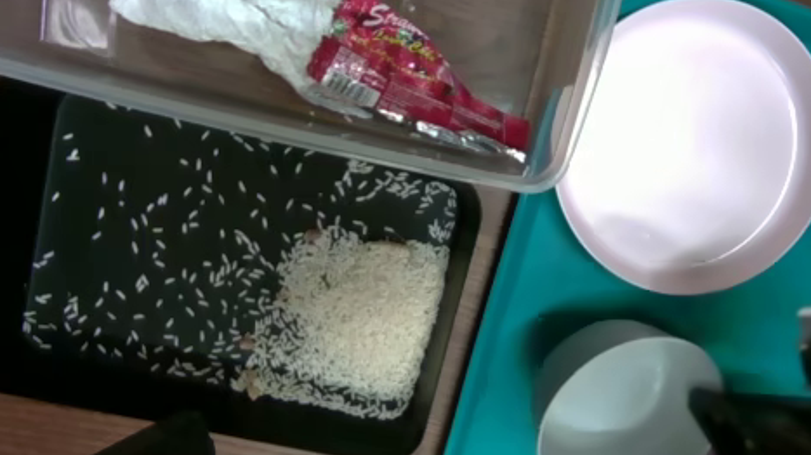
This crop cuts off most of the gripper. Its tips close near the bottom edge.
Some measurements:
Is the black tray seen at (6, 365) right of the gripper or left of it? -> left
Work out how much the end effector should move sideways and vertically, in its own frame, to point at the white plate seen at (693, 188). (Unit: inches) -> right by 5.5 / down by 2.4
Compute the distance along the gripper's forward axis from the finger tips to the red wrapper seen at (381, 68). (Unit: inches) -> 10.4
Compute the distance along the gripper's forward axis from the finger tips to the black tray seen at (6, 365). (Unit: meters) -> 0.205
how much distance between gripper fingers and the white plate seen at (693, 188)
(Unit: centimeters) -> 32.2
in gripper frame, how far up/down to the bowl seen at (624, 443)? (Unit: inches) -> down by 8.5
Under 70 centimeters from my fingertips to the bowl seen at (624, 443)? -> yes
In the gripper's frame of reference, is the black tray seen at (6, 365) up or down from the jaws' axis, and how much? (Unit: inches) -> down by 5.8
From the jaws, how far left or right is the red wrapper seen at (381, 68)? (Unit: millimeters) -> left by 59
